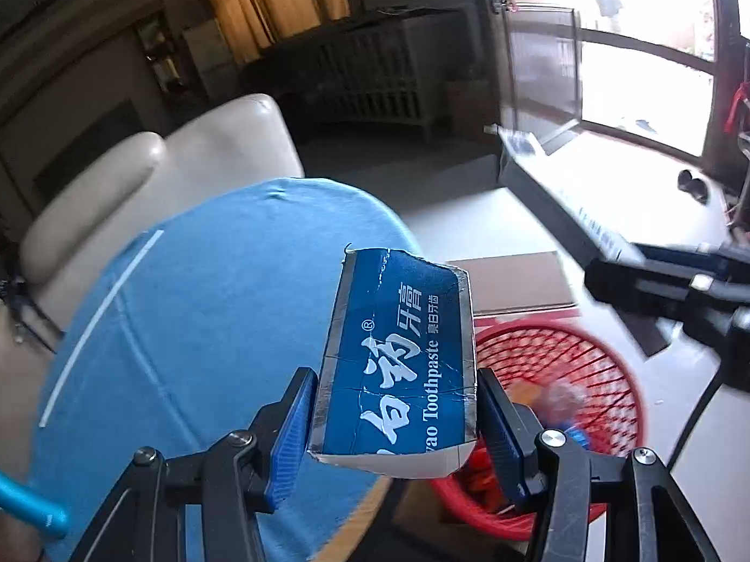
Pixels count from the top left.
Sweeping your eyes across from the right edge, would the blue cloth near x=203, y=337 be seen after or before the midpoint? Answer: After.
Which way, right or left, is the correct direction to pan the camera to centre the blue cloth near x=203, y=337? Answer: Left.
